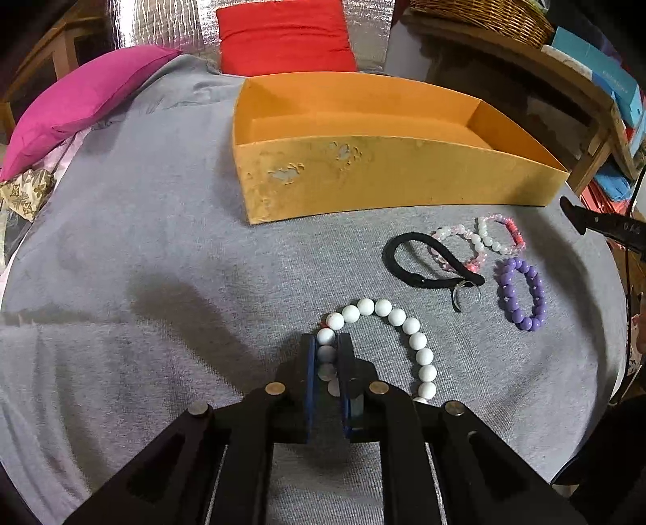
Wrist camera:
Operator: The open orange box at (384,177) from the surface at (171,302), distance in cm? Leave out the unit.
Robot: 16.0
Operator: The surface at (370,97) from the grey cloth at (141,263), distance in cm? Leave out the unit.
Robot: 32.4
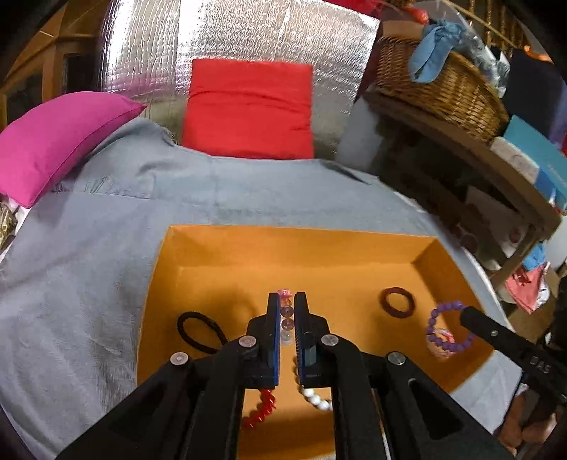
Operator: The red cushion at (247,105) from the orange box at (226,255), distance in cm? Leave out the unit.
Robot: 52.0
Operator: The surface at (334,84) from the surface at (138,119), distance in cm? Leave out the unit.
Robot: 67.5
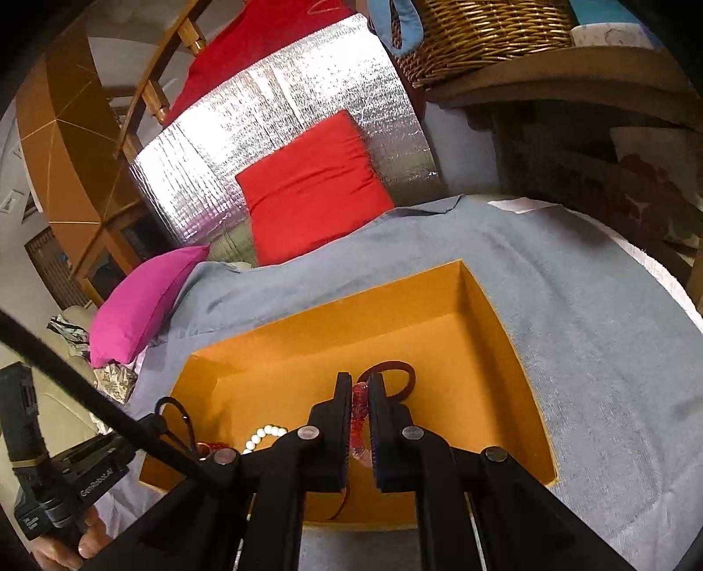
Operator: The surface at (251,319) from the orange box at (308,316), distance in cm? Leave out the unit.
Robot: 23.5
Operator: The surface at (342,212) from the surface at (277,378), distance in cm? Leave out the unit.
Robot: 47.4
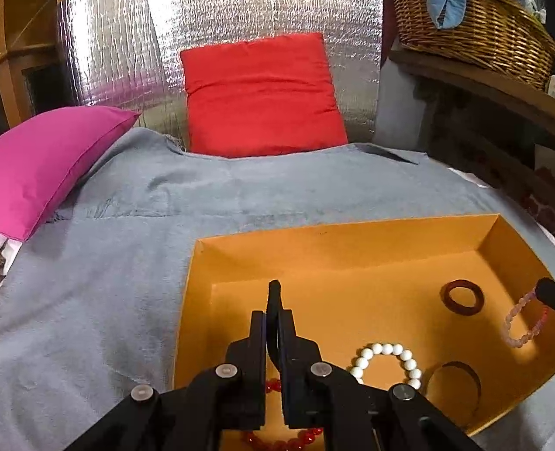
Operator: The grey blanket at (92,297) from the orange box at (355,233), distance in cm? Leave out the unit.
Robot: 30.2
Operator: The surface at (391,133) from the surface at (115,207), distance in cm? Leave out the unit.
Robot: 93.3
